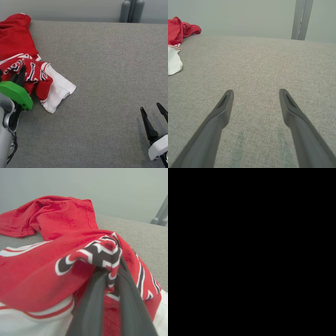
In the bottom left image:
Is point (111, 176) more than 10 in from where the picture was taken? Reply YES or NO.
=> YES
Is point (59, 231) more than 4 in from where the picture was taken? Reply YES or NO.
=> YES
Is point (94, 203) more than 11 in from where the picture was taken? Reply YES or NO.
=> YES
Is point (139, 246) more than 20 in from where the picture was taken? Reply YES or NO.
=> NO
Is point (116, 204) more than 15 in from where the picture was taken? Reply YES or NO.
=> YES
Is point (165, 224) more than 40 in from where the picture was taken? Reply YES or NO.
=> NO
